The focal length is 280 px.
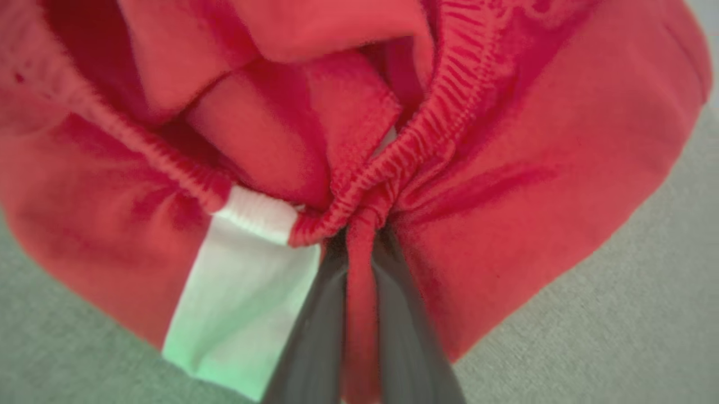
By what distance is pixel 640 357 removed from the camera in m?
0.137

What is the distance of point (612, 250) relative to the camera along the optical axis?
12.7cm

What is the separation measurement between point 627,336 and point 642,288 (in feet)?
0.086

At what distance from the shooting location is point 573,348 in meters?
0.123

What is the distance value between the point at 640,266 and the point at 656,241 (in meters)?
0.018

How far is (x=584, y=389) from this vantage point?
0.417 feet

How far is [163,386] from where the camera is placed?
0.086 m

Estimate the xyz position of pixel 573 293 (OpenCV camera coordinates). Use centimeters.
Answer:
(9.8, 3.6, 12.1)

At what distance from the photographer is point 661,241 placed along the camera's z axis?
0.138 metres

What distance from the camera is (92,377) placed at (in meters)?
0.082

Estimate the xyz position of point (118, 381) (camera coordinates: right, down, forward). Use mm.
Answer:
(-78, 54, 84)

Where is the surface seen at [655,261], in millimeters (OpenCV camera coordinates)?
(158, 25, 137)

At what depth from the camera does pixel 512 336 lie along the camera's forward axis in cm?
11.4

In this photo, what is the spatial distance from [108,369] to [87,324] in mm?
16

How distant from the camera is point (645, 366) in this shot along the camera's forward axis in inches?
5.48
